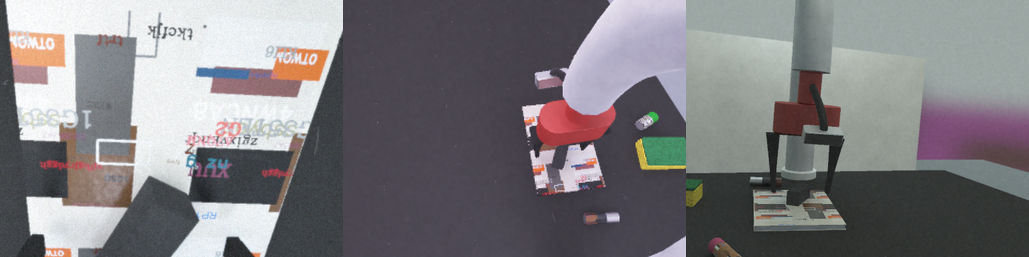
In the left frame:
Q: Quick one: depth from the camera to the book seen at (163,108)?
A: about 138 millimetres
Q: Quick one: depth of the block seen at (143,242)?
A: about 128 millimetres
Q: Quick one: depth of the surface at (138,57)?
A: about 128 millimetres
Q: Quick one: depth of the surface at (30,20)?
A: about 114 millimetres
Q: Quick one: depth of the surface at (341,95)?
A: about 165 millimetres
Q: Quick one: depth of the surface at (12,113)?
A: about 132 millimetres
